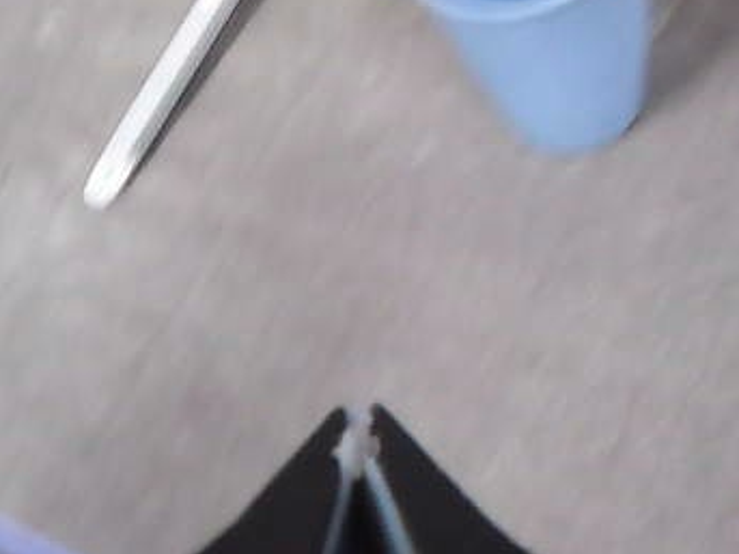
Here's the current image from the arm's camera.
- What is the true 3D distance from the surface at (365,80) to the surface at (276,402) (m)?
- 0.16 metres.
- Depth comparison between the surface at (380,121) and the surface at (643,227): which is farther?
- The surface at (380,121).
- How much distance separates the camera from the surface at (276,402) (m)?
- 0.39 metres.
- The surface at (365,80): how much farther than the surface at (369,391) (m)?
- 0.07 metres.
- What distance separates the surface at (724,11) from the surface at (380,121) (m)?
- 0.15 metres.
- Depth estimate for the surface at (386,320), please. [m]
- 0.39 metres.
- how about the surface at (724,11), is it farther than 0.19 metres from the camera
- Yep.
